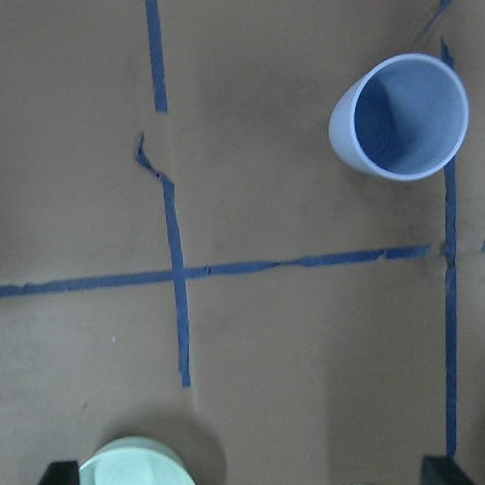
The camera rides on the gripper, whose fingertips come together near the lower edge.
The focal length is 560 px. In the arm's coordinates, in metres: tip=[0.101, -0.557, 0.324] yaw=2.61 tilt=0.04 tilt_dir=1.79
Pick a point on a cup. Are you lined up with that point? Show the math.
Cup: pixel (400, 124)
Spot straight below the gripper: (212, 292)
Error right in the image ~ 0.152 m
Error up in the image ~ 0.138 m
Image right, in the arm's axes = (cos(yaw), sin(yaw)) = (cos(2.61), sin(2.61)) = (-0.862, 0.507)
Image up, in the arm's axes = (-sin(yaw), cos(yaw)) = (-0.507, -0.862)
Move = error right * image right + error up * image up = 0.152 * (-0.862, 0.507) + 0.138 * (-0.507, -0.862) = (-0.201, -0.042) m
Target = tip + move = (0.101, -0.557) + (-0.201, -0.042) = (-0.100, -0.599) m
Length of the move = sqrt((-0.201)**2 + (-0.042)**2) = 0.205 m
Lined up (within 0.02 m)? 0.205 >= 0.02, so no
